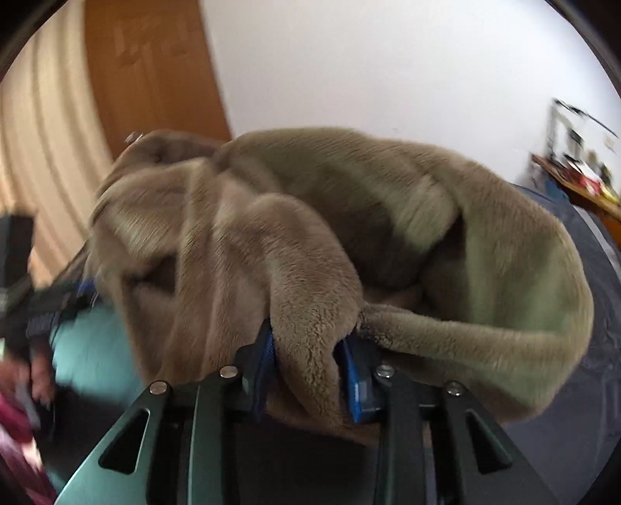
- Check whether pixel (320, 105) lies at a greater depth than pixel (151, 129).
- Yes.
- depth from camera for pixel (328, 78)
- Around 45.8 in.
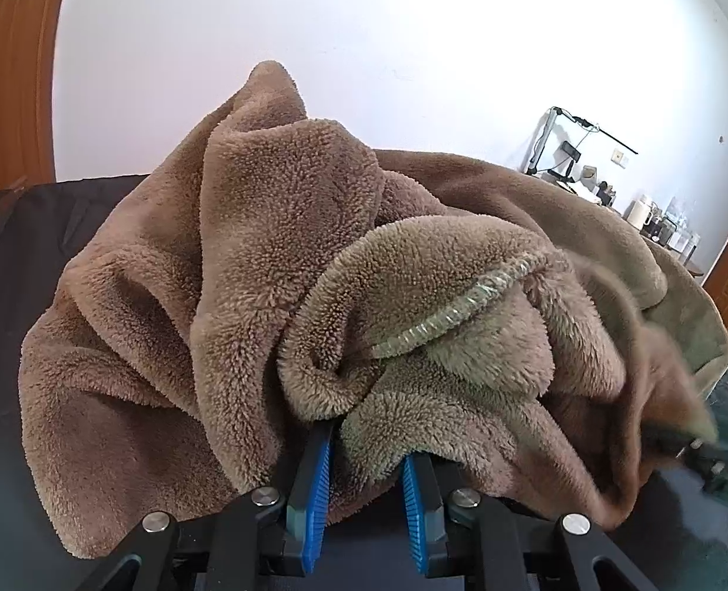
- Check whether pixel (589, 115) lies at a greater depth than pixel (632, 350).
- Yes.
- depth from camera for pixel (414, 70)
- Around 53.1 in.
